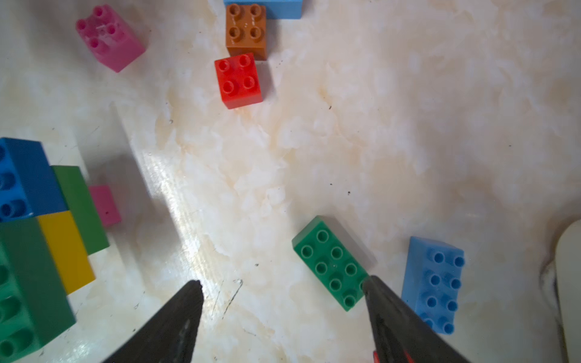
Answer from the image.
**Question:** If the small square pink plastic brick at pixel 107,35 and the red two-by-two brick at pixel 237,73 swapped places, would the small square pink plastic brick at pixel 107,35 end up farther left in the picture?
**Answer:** no

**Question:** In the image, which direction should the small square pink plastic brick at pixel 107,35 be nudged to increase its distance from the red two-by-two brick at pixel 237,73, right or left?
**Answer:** left

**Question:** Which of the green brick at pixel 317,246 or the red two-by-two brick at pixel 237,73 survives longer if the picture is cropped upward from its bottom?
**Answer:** the red two-by-two brick

